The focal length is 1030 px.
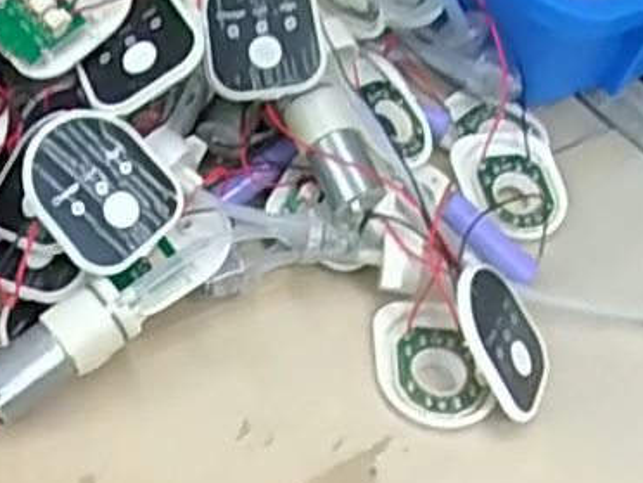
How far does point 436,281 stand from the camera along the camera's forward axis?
429 millimetres

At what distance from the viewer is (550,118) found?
0.54 meters

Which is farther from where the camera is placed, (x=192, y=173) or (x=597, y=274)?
(x=597, y=274)

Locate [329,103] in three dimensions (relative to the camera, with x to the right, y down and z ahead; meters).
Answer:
(0.003, -0.059, 0.439)

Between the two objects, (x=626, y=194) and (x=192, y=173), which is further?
(x=626, y=194)

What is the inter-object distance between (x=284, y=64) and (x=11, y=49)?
4.36 inches

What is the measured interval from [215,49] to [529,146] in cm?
16.8

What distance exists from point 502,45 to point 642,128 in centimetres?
9.3

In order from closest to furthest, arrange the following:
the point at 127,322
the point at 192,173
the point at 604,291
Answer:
the point at 127,322 → the point at 192,173 → the point at 604,291

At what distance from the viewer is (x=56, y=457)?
363 mm

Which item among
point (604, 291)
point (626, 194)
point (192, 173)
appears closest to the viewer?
point (192, 173)

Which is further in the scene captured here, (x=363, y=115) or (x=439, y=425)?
(x=363, y=115)

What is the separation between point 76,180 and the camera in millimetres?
370

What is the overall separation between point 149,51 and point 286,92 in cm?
6.5

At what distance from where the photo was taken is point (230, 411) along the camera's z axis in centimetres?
38.7

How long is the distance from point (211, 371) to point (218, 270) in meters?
0.04

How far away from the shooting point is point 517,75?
51.2 cm

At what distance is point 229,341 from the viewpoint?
41.0 centimetres

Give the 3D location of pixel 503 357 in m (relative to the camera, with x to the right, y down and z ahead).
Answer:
(0.068, 0.043, 0.397)

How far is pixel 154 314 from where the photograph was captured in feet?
1.32

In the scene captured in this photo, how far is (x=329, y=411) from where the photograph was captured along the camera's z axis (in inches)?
15.58

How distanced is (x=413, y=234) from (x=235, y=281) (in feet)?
0.26

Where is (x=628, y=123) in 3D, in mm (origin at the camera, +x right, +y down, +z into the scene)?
(161, -62, 551)
